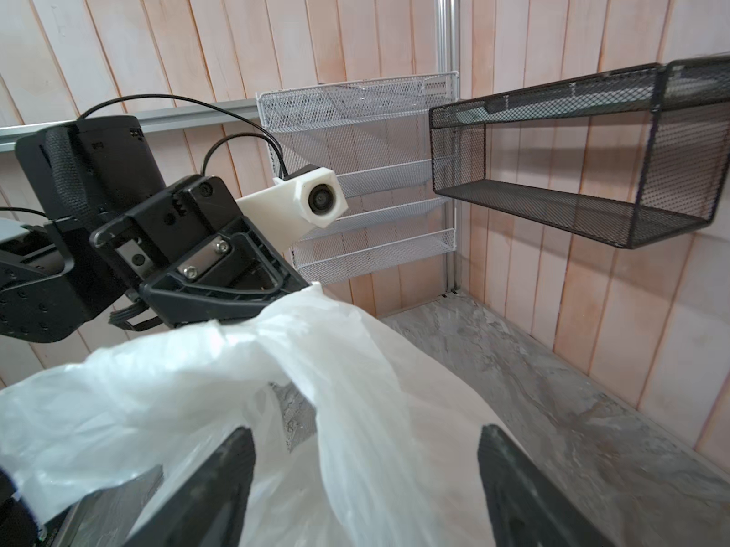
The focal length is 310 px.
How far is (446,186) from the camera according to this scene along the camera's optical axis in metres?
0.554

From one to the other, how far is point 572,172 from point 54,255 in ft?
1.902

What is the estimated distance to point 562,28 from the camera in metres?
0.410

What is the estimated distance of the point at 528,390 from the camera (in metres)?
0.456

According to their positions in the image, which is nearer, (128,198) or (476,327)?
(128,198)

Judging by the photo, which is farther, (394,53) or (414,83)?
(394,53)

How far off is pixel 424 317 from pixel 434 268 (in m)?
0.131

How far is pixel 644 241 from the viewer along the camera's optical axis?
0.258m

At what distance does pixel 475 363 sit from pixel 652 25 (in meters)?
0.460

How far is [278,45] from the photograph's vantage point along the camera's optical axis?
0.531m

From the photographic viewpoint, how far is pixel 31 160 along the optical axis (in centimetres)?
18.4

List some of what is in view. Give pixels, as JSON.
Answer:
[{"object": "white plastic bag", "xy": [356, 402]}]

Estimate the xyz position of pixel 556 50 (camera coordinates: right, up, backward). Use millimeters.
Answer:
(272, 296, -425)

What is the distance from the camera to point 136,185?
0.638 ft

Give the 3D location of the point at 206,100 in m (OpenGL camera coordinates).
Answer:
(-0.269, 0.276, -0.521)

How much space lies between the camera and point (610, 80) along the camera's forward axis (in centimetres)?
24.5

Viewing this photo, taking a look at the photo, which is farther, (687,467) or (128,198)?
(687,467)

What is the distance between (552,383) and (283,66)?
66.3cm
